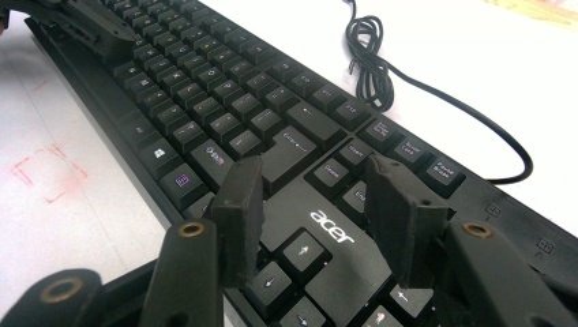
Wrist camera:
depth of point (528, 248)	12.7 cm
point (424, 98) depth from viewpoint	21.3 cm
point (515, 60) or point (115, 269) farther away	point (515, 60)
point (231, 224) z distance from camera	7.3 cm
